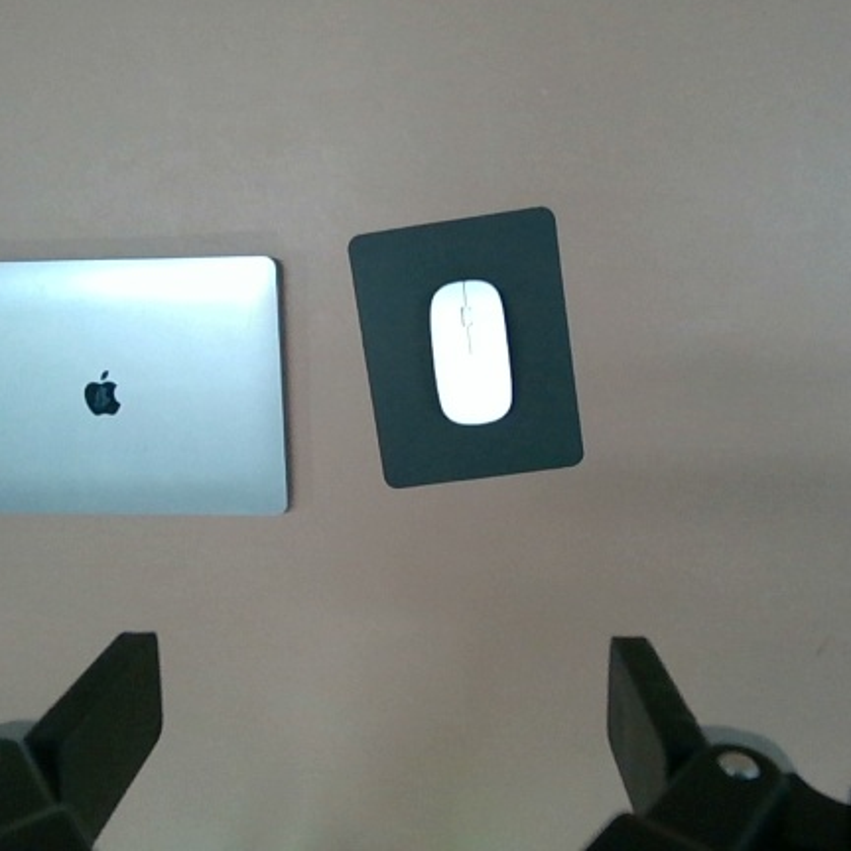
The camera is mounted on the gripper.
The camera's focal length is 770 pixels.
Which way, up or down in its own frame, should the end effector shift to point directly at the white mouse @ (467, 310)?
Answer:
up
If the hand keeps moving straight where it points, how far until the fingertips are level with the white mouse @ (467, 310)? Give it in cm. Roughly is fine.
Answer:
44
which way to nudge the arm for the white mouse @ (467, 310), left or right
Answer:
right
